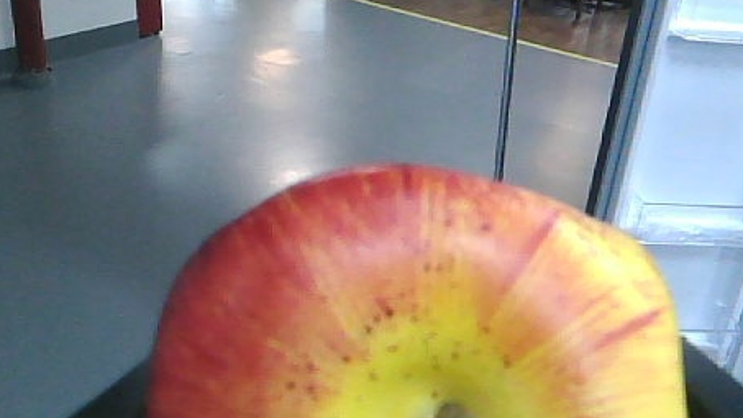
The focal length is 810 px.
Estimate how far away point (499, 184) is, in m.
0.098
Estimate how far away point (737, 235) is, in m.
1.521
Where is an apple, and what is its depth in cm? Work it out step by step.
Position in the image: (417, 395)
Edges: (151, 385), (683, 385)
Size in pixels = 683 - 151 = 532 px
Real size ≈ 5.9 cm
Distance from the camera = focal length × real size / size in pixels = 810 × 5.9 / 532 = 9.0 cm
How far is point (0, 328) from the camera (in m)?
2.126
